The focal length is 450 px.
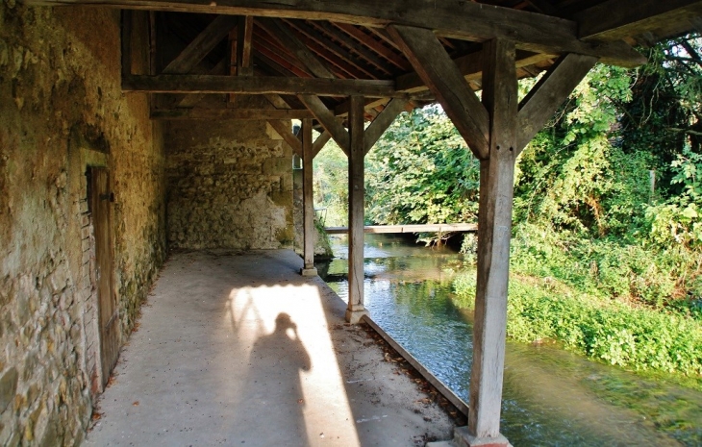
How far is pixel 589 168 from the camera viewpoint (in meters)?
9.89

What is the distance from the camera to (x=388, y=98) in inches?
208

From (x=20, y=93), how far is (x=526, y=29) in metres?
2.69

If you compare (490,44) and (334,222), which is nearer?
(490,44)

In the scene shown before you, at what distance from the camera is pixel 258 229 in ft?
30.8

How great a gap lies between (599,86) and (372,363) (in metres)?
8.15

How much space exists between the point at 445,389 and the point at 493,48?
7.67ft

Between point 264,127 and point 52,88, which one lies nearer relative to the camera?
point 52,88

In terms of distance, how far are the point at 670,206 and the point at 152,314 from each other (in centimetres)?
842

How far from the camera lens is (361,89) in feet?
15.6

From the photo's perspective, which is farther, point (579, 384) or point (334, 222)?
point (334, 222)

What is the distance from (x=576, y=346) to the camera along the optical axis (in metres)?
6.37

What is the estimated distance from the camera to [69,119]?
9.31 feet

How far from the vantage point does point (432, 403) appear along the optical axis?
10.6 feet

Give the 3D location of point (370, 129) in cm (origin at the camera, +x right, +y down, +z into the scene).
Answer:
(21, -100, 483)

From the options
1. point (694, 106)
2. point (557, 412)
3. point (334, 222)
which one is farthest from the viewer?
point (334, 222)

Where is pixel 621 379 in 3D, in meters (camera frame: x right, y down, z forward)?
(3.26, 1.88, 5.46)

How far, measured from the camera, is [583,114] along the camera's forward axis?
30.9ft

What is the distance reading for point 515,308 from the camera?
757 centimetres

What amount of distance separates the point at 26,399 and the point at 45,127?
1350 millimetres

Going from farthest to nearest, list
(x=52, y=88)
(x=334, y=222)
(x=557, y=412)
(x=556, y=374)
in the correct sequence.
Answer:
(x=334, y=222), (x=556, y=374), (x=557, y=412), (x=52, y=88)

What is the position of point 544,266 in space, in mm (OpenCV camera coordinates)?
(4123, 921, 9648)

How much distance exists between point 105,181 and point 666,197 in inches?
378
